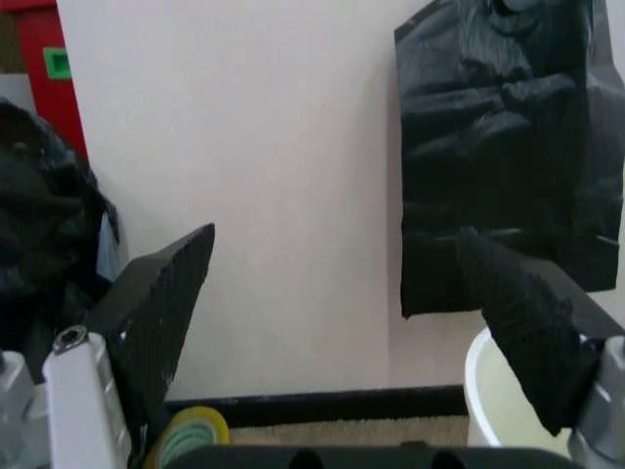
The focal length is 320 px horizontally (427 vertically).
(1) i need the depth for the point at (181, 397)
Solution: That's 60.0 centimeters.
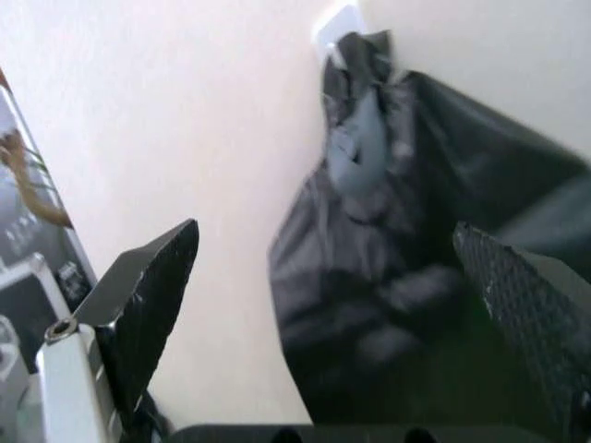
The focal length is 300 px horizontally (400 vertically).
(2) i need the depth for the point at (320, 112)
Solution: That's 32.1 centimeters.
